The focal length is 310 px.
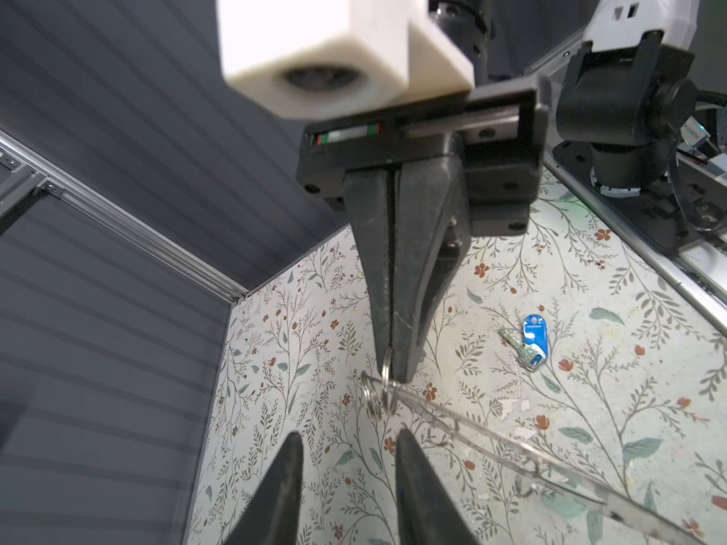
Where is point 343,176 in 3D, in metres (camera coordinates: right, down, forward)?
(-0.009, -0.039, 0.131)

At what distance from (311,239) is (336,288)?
0.226 meters

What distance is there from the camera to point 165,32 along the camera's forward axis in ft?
1.475

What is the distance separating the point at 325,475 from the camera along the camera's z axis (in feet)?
1.295

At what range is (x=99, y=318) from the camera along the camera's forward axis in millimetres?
537

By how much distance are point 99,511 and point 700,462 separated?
0.694 m

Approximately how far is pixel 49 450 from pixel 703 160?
87.5 cm

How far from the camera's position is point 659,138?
0.286 m

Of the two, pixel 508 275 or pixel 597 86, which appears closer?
pixel 597 86

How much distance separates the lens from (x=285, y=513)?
0.068 meters

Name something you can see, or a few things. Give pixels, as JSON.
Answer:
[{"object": "small wire split ring", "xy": [386, 370]}]

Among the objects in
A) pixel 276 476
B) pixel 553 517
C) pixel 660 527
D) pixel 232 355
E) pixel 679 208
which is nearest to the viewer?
pixel 276 476

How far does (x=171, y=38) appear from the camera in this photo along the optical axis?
455mm

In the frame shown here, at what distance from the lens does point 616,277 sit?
1.064ft

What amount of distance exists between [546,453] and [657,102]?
0.289 meters

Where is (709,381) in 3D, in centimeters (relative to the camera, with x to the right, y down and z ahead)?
(26.8, 7.9, 25.3)

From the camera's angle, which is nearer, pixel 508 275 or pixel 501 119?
pixel 501 119

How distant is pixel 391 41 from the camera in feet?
0.208
